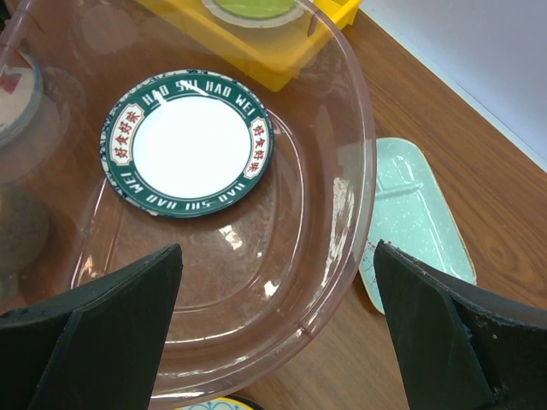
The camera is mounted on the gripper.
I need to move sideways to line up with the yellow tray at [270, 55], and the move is 1.1 cm left.
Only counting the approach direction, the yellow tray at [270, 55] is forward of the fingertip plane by 33.1 cm.
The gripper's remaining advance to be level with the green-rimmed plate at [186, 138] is 26.3 cm.
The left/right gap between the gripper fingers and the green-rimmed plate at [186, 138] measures 11.8 cm left.
